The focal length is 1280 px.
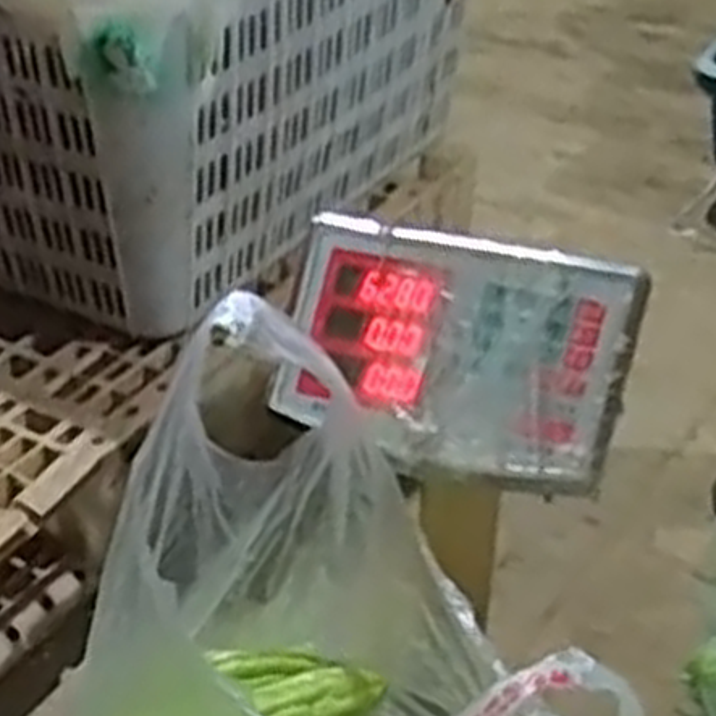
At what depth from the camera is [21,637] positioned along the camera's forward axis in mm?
1093

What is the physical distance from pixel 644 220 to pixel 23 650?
3.588ft

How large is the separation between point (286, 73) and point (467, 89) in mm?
894

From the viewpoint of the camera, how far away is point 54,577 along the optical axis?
1142mm

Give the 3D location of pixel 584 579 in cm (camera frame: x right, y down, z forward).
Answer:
(21.3, 21.1, 121.6)

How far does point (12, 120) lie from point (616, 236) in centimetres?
91.7

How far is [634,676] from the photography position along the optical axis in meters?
1.118

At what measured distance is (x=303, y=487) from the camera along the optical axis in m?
0.742

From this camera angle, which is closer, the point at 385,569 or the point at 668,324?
the point at 385,569

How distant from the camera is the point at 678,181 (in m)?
1.899

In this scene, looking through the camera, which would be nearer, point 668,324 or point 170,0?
point 170,0

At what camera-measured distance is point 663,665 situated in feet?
3.667

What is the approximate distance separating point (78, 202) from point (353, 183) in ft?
1.192

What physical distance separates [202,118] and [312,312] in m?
0.305

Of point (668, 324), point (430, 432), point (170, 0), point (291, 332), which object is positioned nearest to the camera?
point (291, 332)

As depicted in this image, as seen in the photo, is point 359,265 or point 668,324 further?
point 668,324

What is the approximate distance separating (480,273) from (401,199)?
0.643 metres

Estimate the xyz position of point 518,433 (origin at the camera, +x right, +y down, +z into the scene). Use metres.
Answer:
(0.106, 0.052, 0.872)

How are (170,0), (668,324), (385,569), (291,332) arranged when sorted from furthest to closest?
(668,324), (170,0), (385,569), (291,332)

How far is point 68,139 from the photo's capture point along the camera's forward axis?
1.149m

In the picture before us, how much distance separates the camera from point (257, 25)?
1.165m

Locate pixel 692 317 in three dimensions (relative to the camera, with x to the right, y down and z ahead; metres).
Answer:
(0.407, -0.044, 1.633)

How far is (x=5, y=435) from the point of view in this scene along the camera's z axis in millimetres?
1138
